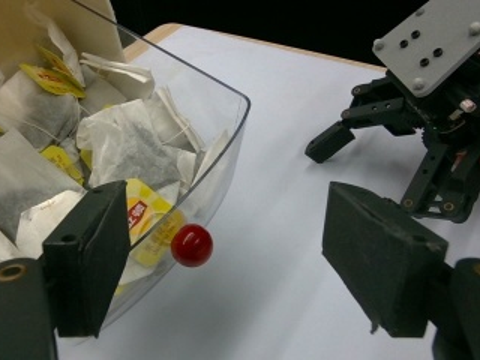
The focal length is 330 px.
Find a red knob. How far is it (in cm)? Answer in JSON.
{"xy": [192, 245], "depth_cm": 12.8}
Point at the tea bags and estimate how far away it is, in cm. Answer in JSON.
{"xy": [26, 161], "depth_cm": 15.6}
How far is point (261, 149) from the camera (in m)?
0.327
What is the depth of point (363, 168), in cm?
29.6
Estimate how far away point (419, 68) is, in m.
0.184
